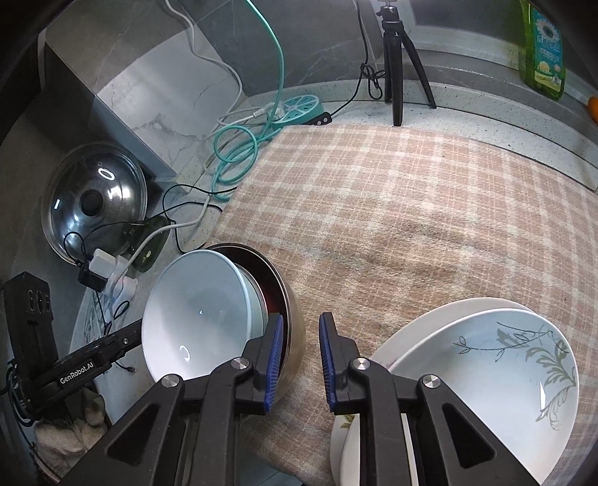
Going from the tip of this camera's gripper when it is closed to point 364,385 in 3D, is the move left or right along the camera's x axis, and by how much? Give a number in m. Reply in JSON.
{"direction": "right", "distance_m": 0.022}

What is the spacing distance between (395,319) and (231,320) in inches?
5.06

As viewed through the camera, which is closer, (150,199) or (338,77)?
(338,77)

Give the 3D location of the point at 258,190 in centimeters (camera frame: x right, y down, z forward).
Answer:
(-5.8, -9.6, 30.6)

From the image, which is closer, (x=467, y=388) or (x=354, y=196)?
(x=467, y=388)

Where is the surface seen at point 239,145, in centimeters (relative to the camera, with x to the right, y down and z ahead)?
(-13.3, -25.1, 45.0)

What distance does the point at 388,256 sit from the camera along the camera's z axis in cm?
19.9

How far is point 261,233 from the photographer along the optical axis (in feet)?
0.881

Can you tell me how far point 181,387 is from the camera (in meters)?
0.062

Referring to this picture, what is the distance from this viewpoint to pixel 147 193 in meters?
0.495

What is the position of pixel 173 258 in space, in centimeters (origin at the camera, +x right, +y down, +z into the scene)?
(-23.1, -0.1, 37.4)

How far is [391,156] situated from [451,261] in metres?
0.151

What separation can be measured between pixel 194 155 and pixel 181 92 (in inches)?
6.28

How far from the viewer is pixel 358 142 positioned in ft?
0.915

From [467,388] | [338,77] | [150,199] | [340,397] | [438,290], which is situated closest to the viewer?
[340,397]

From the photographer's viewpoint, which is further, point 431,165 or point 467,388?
point 431,165

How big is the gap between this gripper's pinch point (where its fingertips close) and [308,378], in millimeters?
84

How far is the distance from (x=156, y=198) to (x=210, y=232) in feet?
0.950

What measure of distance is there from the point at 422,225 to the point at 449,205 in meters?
0.040

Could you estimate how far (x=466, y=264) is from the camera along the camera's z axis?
16.4 centimetres

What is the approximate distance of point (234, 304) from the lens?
0.153 m

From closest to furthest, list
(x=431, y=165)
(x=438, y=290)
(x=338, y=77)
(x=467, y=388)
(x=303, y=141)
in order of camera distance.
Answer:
(x=467, y=388), (x=438, y=290), (x=431, y=165), (x=303, y=141), (x=338, y=77)

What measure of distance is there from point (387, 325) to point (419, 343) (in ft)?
0.204

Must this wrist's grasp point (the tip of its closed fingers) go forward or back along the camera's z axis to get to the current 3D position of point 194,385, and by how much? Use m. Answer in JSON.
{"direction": "back", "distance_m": 0.061}

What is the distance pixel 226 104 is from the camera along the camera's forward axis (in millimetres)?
461

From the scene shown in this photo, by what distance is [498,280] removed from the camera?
14.5cm

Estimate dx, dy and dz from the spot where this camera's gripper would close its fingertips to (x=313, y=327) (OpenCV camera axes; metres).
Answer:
(0.011, 0.024, 0.070)
